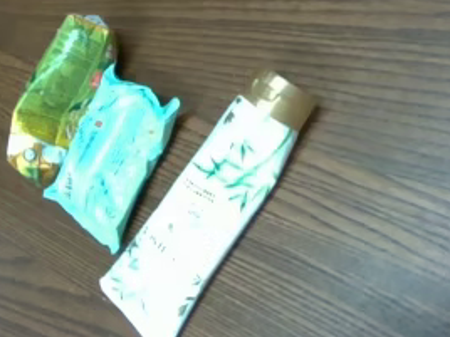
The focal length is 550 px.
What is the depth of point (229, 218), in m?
0.374
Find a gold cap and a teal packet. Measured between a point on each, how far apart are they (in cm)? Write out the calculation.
Gold cap: at (279, 99), depth ≈ 36.2 cm
Teal packet: at (126, 124), depth ≈ 42.9 cm
Difference across the image ≈ 11.2 cm
Depth difference = 42.9 - 36.2 = 6.7 cm
Total distance = √(difference across the image² + depth difference²) = √(11.2² + 6.7²) = 13.1 cm
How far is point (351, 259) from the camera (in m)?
0.352
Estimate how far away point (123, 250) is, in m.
0.430
